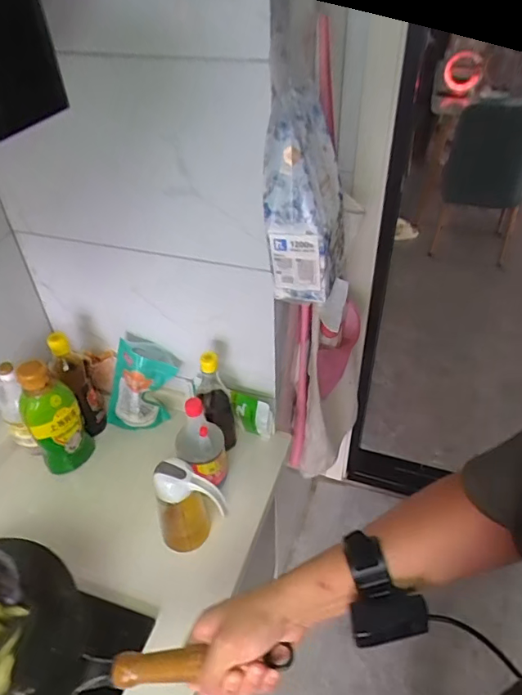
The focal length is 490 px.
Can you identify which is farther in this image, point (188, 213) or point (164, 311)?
point (164, 311)

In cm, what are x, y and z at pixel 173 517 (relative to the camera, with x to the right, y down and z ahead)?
(-14.8, 28.9, 83.4)

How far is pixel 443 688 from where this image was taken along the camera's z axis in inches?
57.05

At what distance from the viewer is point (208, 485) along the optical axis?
2.551ft

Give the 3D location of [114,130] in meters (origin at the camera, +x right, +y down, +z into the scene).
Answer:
(-0.248, -0.367, 0.832)

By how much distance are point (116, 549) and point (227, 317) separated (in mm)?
489

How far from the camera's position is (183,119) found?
30.47 inches

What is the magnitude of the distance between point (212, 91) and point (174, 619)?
0.812m

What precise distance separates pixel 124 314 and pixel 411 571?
760 mm

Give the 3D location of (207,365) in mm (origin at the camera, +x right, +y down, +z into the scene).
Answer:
(-96, 31, 880)

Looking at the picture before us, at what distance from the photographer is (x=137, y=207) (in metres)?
0.829

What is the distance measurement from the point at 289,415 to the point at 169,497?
20.92 inches

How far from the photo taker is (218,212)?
2.528 feet

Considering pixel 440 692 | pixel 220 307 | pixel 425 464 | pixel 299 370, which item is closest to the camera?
pixel 220 307

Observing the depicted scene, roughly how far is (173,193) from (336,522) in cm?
148.6

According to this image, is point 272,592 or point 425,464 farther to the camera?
point 425,464

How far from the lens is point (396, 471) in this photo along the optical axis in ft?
6.595

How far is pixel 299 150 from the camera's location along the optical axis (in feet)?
2.233

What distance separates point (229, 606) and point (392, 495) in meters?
1.612

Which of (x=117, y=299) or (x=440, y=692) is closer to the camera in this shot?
(x=117, y=299)

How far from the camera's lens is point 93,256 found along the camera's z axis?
3.101 ft

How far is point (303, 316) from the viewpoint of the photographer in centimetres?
104.6

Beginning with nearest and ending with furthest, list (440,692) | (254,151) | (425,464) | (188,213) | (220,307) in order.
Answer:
1. (254,151)
2. (188,213)
3. (220,307)
4. (440,692)
5. (425,464)
